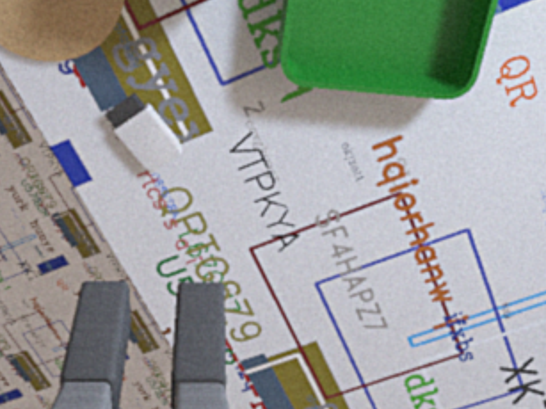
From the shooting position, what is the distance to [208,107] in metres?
0.503

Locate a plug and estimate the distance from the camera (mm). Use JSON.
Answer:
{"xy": [143, 132], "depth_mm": 499}

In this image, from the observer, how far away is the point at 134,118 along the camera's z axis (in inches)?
19.47

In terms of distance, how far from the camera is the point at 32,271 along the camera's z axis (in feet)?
5.251

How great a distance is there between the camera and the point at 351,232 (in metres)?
0.551

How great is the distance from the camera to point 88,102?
0.497 metres

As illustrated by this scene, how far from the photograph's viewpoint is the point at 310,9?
47.4cm

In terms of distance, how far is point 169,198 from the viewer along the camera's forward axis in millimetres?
532
